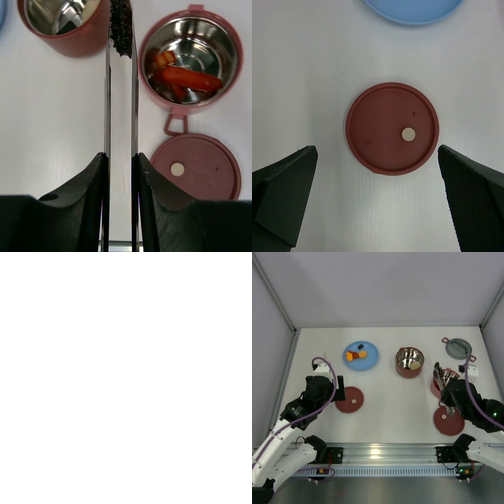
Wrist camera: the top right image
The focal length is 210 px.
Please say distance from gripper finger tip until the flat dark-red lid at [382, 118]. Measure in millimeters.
184
